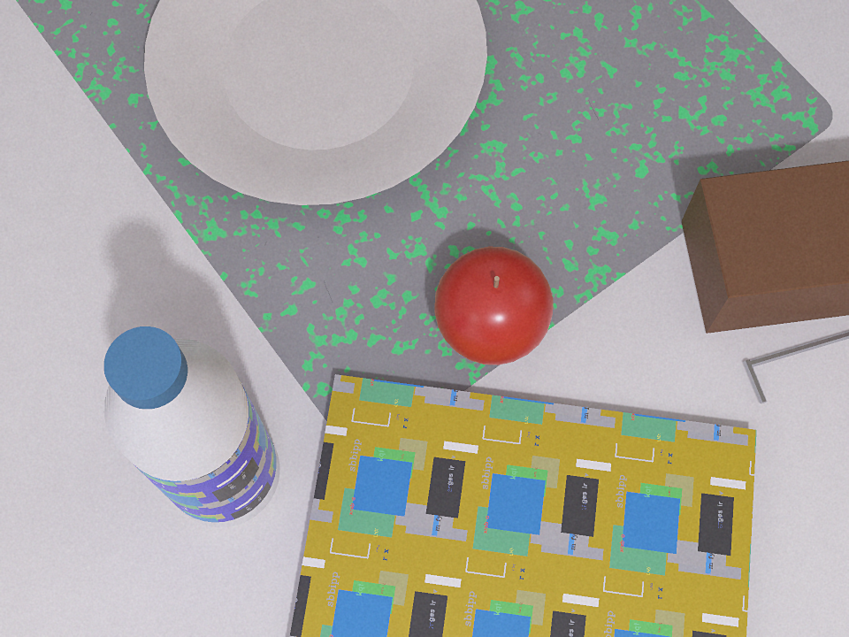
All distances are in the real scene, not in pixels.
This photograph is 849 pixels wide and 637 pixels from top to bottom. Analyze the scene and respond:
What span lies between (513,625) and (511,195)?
0.795 ft

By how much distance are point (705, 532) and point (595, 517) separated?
0.184ft

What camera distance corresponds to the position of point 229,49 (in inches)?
28.73

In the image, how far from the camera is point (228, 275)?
2.244 ft

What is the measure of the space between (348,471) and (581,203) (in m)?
0.205

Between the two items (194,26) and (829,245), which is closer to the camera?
(829,245)

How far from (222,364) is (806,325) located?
0.333 meters

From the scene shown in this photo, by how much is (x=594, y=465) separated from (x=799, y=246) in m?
0.155

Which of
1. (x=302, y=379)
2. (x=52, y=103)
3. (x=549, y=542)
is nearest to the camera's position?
(x=549, y=542)

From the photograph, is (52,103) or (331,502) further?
(52,103)

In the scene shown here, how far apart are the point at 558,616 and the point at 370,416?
14.1 centimetres

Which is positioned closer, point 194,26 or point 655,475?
point 655,475

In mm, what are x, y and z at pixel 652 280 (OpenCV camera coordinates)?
(128, -21, 681)

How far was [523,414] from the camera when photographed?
2.106 ft

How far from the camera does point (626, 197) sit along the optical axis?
2.288 feet

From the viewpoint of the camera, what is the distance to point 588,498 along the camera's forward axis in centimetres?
62.6

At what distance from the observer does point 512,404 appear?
64.4cm

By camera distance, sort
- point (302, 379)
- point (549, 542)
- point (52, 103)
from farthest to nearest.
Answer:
point (52, 103) → point (302, 379) → point (549, 542)

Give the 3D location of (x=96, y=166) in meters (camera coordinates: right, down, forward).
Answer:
(-0.191, -0.089, 0.709)

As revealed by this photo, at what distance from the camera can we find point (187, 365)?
0.481 metres

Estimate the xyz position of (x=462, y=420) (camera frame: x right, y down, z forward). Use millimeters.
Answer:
(20, 54, 641)

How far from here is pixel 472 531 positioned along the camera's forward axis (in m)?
0.621

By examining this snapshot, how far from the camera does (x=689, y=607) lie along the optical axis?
23.89 inches
